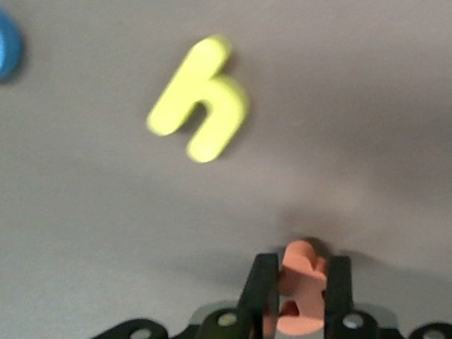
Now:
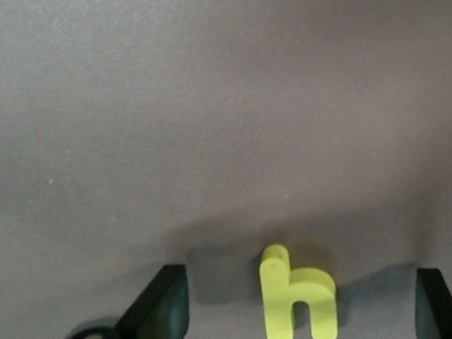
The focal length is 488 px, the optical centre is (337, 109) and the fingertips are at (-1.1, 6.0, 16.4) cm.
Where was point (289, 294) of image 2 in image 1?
[201, 89]
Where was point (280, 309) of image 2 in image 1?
[183, 95]
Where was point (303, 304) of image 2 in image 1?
[203, 111]
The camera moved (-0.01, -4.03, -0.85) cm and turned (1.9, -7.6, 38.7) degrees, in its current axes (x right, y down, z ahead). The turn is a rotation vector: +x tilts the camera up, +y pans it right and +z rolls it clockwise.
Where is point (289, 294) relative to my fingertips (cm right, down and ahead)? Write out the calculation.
In image 1: (201, 89)
Lens distortion: small
With the camera's turn undone = (201, 89) rotated by (-1.9, 7.6, -38.7) degrees = (286, 171)
Shift in y = 171 − 294 = -123 px
Pixels from centre = 171 − 109 = 62 px
Depth = (focal length × move down − pixels from centre × move ahead) ÷ shift = (488 × (-4.03) − 62 × (-0.85)) ÷ (-123) = (-1966.64 − (-52.7)) ÷ (-123) = -1913.94 ÷ (-123) = 15.6 cm
Right of the camera = (x − centre x) × depth ÷ focal length = (289 − 337) × 15.6 ÷ 488 = -1.5 cm
Down from the camera = (y − centre y) × depth ÷ focal length = (294 − 109) × 15.6 ÷ 488 = 5.9 cm
Offset = (right, down, depth) − fingertips = (-1.5, 5.9, 15.6) − (-1.1, 6.0, 16.4) = (-0.4, -0.1, -0.8) cm
Is that point where the fingertips would close? yes
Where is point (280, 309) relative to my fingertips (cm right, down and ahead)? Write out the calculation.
In image 1: (183, 95)
Lens distortion: small
With the camera's turn undone = (183, 95) rotated by (-1.9, 7.6, -38.7) degrees = (276, 186)
Shift in y = 186 − 309 = -123 px
Pixels from centre = 186 − 109 = 77 px
Depth = (focal length × move down − pixels from centre × move ahead) ÷ shift = (488 × (-4.03) − 77 × (-0.85)) ÷ (-123) = (-1966.64 − (-65.45)) ÷ (-123) = -1901.19 ÷ (-123) = 15.5 cm
Right of the camera = (x − centre x) × depth ÷ focal length = (280 − 337) × 15.5 ÷ 488 = -1.8 cm
Down from the camera = (y − centre y) × depth ÷ focal length = (309 − 109) × 15.5 ÷ 488 = 6.4 cm
Offset = (right, down, depth) − fingertips = (-1.8, 6.4, 15.5) − (-1.1, 6.0, 16.4) = (-0.7, 0.4, -0.9) cm
Is that point where the fingertips would close? yes
